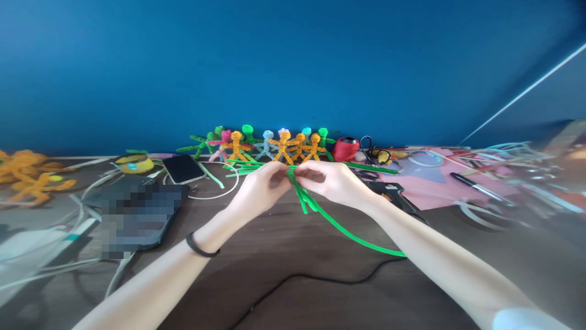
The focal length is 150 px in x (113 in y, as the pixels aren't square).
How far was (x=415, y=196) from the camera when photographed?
34.6 cm

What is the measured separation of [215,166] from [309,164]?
32.3 centimetres

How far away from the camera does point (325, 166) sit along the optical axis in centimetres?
19.4

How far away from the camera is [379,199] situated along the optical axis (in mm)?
187

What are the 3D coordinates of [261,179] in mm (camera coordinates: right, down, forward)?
(-35, 23, 194)

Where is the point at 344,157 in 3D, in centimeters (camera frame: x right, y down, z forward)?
(16.7, -3.7, 43.4)

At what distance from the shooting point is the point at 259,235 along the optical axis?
26.3 cm

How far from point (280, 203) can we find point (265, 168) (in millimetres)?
159

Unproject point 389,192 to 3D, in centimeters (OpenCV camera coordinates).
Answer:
(23.5, 8.0, 33.8)

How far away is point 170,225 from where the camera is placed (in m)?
0.270

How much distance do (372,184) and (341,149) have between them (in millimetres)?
150

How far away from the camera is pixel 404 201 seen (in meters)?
0.316

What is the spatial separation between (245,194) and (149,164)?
1.230 feet

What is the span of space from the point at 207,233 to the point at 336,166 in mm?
191

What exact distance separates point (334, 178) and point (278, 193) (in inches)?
3.17

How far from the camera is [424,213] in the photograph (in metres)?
0.312

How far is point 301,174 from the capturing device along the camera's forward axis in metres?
0.239

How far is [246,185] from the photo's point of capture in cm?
19.7
